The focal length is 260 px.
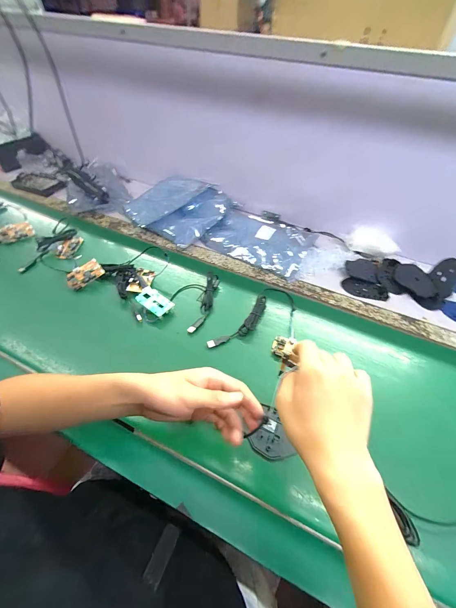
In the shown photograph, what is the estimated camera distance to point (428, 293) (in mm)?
629

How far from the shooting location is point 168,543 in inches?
14.81

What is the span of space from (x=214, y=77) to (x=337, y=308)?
70.8 cm

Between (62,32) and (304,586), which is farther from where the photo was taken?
(62,32)

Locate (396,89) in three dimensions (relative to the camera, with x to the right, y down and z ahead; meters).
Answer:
(0.356, -0.454, 0.545)

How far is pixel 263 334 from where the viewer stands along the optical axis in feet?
1.756

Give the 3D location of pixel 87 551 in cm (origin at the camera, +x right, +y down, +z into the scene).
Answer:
(-17.5, 30.8, 32.1)

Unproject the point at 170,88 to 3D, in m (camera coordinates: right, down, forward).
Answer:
(-0.180, -0.678, 0.809)

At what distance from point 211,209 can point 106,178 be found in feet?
1.564

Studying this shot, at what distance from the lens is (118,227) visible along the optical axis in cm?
78.9

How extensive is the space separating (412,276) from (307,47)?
57.3 centimetres

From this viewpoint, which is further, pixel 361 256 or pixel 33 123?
pixel 33 123

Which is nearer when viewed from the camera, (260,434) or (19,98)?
(260,434)

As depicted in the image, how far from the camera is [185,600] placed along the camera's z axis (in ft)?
1.094

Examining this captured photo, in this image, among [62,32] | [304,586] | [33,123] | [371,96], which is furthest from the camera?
[33,123]

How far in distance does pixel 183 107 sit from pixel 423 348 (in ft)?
3.259

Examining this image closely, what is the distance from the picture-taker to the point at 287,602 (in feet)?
2.702

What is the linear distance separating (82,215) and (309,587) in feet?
3.249

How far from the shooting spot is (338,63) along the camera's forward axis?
549mm

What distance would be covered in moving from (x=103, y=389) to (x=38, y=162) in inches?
46.00

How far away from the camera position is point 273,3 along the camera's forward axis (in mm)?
1130

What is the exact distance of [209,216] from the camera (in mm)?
789

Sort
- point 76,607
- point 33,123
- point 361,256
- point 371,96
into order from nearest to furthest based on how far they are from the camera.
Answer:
point 76,607 < point 371,96 < point 361,256 < point 33,123
